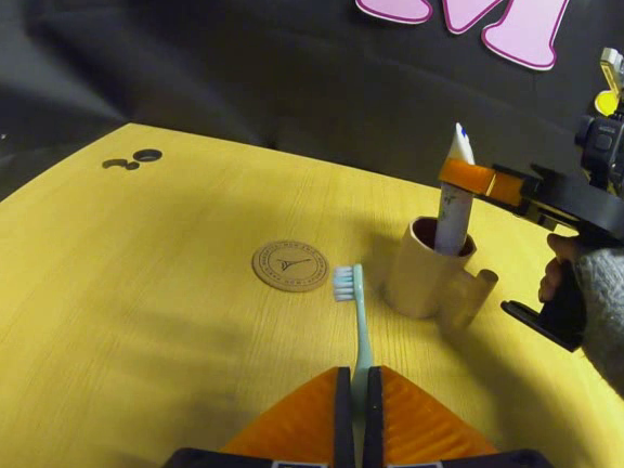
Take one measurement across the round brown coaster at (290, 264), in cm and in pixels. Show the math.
True size ≈ 9.3 cm
Edges: (251, 266), (329, 266)
Size in pixels = 329 - 251 = 78 px
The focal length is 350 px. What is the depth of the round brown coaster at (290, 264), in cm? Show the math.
Distance from the camera = focal length × true size / size in pixels = 350 × 9.3 / 78 = 41.7 cm
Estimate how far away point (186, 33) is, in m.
0.449
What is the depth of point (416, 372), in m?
0.298
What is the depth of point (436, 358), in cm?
31.7
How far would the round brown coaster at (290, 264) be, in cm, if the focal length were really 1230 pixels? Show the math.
Distance from the camera = focal length × true size / size in pixels = 1230 × 9.3 / 78 = 146.7 cm
